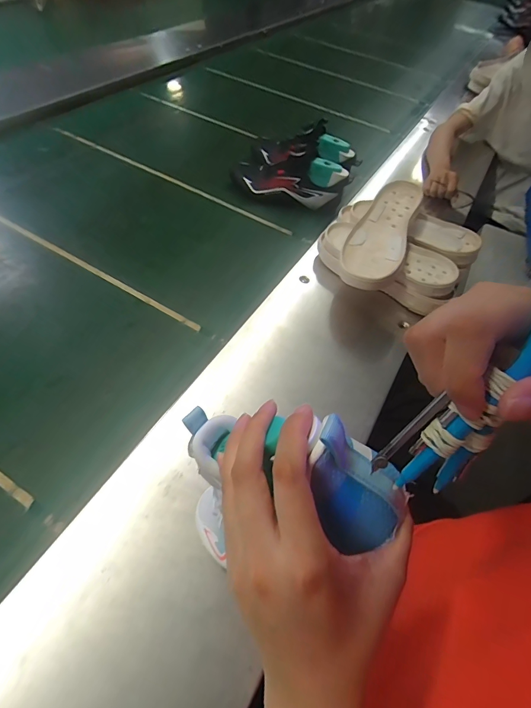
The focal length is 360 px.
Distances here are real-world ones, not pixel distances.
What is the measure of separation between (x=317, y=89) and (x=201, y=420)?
4.626 ft

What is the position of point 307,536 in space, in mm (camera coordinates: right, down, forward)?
(19, 83, 163)

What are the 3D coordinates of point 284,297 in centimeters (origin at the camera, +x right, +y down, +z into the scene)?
(3.2, -9.3, 58.8)

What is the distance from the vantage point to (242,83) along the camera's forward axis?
1082 millimetres

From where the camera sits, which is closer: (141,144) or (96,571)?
(96,571)

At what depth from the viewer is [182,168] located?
108.4 centimetres

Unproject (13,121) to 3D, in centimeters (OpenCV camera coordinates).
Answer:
(-60.8, -55.9, 86.3)

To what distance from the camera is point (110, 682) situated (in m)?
0.30

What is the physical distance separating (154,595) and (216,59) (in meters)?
1.33

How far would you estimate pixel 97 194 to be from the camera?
29.33 inches

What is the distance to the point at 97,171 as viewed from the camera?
2.593 feet

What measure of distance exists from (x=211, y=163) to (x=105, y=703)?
1.12 m

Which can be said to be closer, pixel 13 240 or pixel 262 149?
pixel 13 240

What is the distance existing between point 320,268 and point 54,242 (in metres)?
0.48

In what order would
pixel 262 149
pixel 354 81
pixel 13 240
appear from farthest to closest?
pixel 354 81
pixel 262 149
pixel 13 240

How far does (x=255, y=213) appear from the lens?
0.76 m

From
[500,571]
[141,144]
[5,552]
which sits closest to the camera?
[500,571]

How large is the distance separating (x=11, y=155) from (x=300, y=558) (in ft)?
3.32

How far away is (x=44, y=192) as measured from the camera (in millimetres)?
731

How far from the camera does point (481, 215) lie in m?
1.09

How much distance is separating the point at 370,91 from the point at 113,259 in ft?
3.87

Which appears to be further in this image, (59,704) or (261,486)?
(59,704)

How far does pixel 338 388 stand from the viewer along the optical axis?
49.3 centimetres
